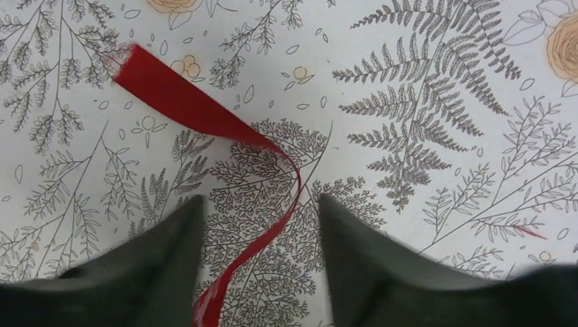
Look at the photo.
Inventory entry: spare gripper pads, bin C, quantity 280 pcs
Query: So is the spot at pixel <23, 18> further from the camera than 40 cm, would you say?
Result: No
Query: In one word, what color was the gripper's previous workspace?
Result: Unknown
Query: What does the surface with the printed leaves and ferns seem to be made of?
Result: Printed fabric or similar sheet
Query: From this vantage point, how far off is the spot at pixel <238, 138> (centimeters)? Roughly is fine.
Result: 22 cm
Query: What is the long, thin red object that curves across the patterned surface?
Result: It looks like a red ribbon.
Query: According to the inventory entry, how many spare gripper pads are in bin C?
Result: 280 pcs
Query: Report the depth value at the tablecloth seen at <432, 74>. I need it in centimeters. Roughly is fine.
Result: 22 cm
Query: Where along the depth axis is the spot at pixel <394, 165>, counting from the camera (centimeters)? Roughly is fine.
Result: 23 cm
